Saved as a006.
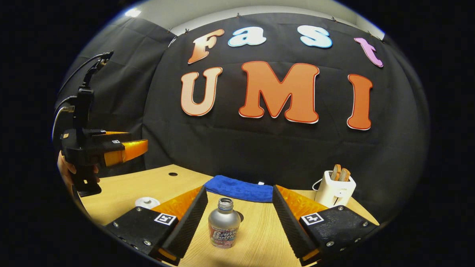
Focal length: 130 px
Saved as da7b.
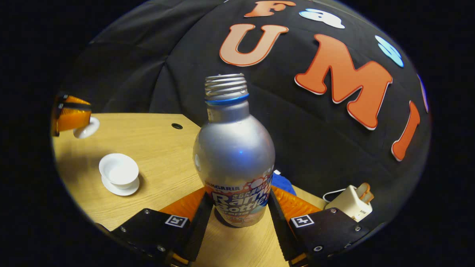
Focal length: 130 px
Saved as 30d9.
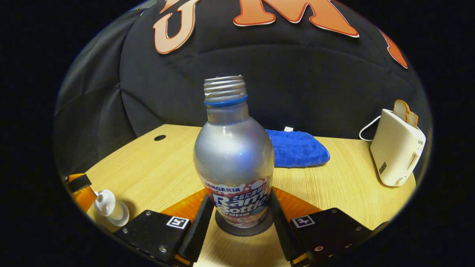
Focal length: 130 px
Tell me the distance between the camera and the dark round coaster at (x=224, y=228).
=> Approx. 12.8 centimetres
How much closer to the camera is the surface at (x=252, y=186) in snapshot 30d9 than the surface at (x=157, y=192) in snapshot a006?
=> 30.5 centimetres
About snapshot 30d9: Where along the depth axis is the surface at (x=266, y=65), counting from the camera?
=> Approx. 27.0 centimetres
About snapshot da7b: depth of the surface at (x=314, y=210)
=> Approx. 7.1 centimetres
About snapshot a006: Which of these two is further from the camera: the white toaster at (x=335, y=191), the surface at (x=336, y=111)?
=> The surface at (x=336, y=111)
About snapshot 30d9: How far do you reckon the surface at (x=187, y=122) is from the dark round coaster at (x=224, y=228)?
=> Approx. 45.0 centimetres
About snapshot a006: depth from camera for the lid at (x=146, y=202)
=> Approx. 24.1 centimetres
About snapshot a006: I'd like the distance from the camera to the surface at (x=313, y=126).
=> Approx. 44.2 centimetres
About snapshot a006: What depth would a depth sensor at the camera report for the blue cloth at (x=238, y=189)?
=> Approx. 46.3 centimetres
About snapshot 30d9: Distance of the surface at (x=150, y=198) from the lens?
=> Approx. 18.8 centimetres
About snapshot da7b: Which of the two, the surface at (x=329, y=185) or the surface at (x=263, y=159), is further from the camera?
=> The surface at (x=329, y=185)
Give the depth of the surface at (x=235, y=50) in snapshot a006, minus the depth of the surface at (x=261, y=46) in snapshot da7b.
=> 22.7 centimetres
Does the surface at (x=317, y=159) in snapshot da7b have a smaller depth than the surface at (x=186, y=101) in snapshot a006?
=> Yes
